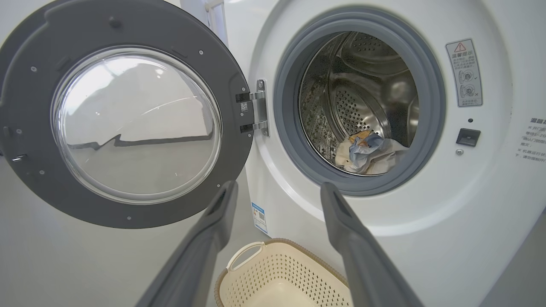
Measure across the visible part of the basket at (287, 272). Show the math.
Real size ≈ 25.1 cm
Endpoints: (222, 272), (338, 272)
Size in pixels = 338 - 222 = 116 px
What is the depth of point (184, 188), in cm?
45.7
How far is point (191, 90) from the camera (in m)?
0.39
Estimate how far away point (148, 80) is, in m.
0.36
